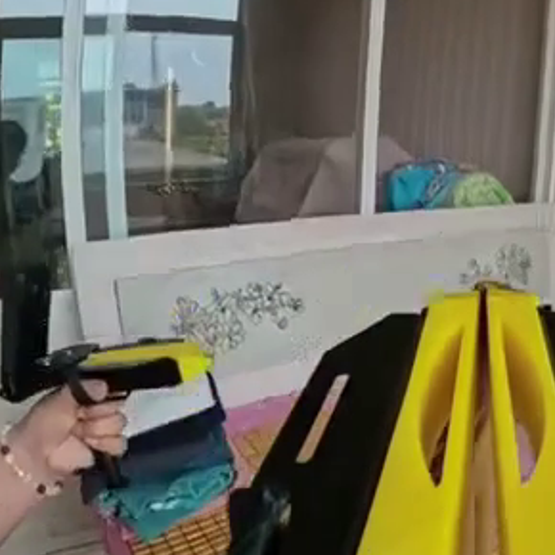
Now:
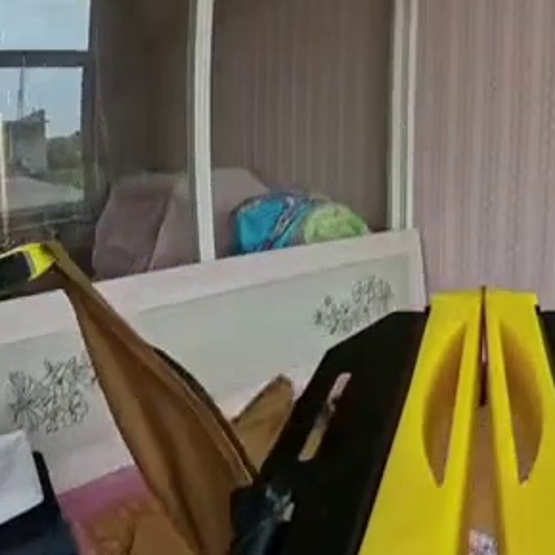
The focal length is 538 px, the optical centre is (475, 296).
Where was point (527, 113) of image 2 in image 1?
out of view
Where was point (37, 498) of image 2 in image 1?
[203, 404]
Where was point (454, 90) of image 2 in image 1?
out of view
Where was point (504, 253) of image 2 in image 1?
out of view
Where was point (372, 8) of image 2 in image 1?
out of view
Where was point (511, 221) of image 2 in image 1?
out of view
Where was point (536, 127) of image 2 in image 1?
out of view
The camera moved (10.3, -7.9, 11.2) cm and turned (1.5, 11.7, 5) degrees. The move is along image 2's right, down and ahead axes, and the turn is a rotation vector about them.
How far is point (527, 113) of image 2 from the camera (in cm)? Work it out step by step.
Same point in image 1: out of view, so can't triangulate
Estimated depth: about 191.7 cm
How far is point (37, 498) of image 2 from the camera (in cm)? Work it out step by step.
Same point in image 1: (203, 404)
Lens distortion: too large to triangulate
Estimated depth: about 78.5 cm
